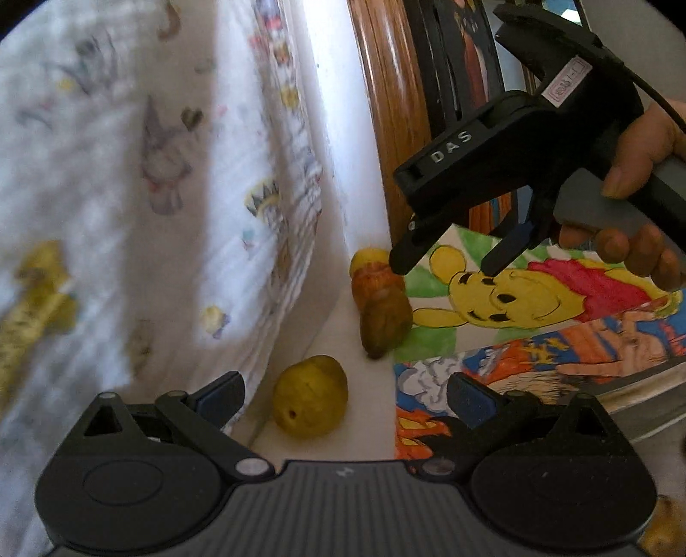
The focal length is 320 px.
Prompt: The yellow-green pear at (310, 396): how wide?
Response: That'd be about 54 mm.

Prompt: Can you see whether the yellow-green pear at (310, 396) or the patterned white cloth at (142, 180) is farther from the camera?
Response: The yellow-green pear, it's more distant.

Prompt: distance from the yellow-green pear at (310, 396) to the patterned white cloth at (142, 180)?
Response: 165 mm or so.

